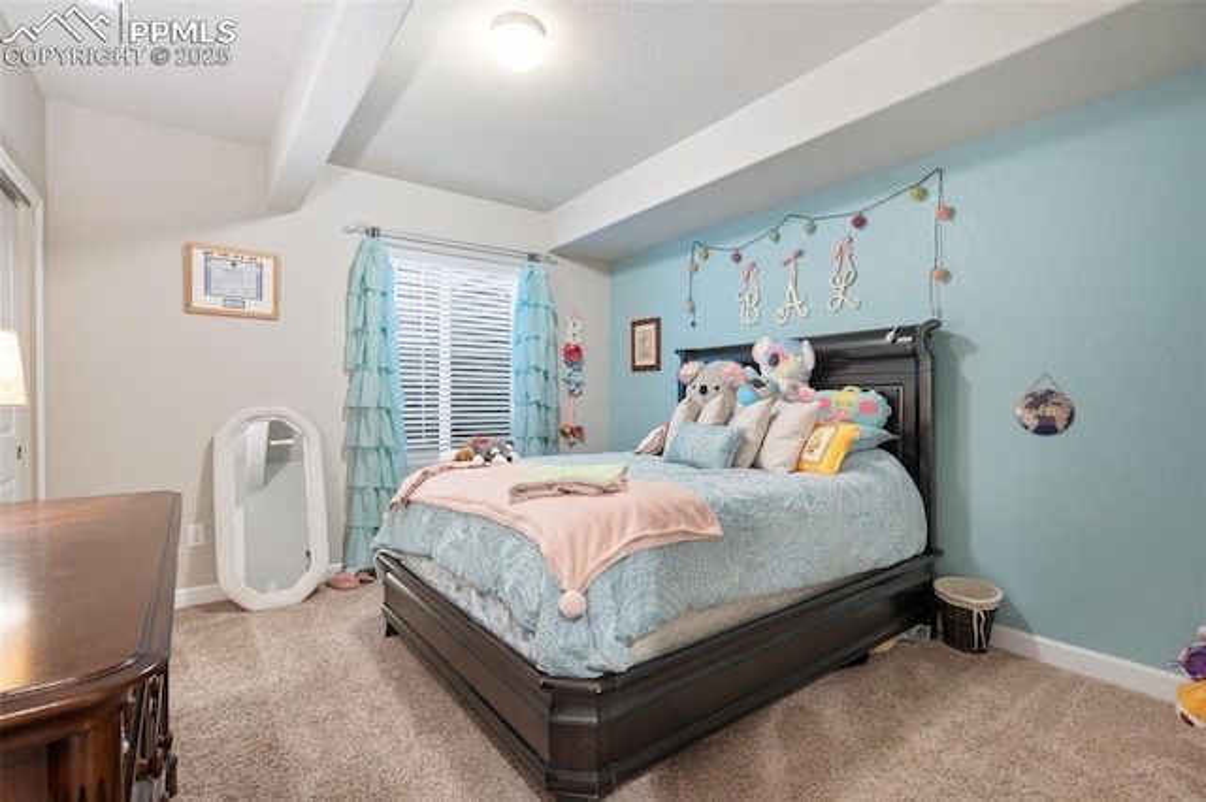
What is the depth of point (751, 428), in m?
2.672
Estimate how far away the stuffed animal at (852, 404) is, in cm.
274.3
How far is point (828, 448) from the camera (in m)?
2.479
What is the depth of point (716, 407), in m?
2.969
